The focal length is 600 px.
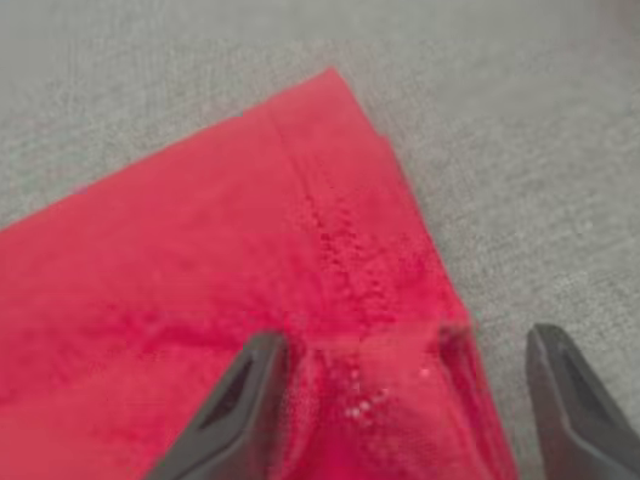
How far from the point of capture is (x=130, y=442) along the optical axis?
4.37 inches

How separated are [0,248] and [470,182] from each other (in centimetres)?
10.6

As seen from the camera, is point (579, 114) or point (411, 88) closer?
point (579, 114)

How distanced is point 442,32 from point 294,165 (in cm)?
6.5

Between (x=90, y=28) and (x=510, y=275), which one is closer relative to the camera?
(x=510, y=275)

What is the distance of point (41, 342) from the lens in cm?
12.9

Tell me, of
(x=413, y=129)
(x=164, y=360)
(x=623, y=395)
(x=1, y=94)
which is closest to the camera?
(x=623, y=395)

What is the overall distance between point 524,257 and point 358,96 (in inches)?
2.57

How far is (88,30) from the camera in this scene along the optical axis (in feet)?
0.761

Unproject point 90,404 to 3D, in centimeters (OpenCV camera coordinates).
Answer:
(-4.4, 3.2, 12.0)

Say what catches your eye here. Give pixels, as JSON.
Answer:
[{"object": "hem", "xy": [374, 401]}]

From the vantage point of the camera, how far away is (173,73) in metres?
0.194

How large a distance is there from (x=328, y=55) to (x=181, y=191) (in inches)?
2.54

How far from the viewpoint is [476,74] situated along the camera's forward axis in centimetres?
14.8

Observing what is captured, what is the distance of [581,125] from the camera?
12.8 centimetres

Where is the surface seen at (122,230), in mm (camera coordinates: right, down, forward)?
(-41, -2, 134)

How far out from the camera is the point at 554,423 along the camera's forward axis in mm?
83

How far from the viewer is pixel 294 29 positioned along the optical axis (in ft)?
0.609
